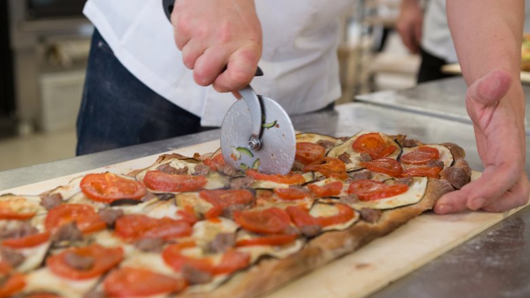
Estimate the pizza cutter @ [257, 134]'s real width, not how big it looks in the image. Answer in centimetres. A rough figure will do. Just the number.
10
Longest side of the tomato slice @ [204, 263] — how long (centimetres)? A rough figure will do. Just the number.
7
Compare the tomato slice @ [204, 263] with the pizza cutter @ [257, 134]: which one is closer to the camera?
tomato slice
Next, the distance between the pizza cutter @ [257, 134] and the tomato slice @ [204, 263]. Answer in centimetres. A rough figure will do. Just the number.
23
